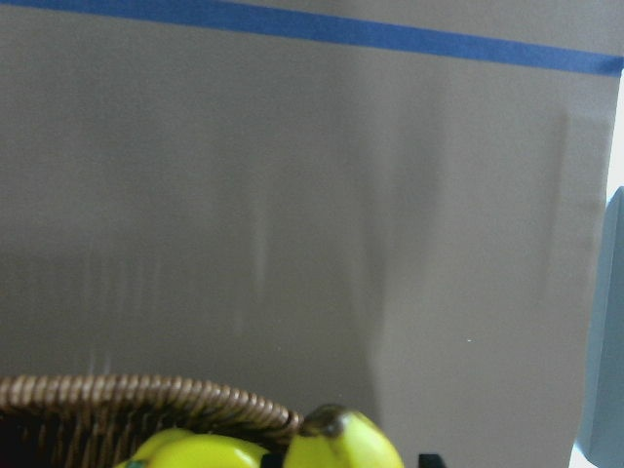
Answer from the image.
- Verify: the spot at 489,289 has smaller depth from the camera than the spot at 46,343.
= No
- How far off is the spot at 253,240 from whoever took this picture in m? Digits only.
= 0.187
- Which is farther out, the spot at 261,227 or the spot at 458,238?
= spot at 458,238
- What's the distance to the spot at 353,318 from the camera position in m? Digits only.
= 0.206
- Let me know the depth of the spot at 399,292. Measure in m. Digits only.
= 0.212
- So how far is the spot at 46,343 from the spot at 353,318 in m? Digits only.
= 0.125
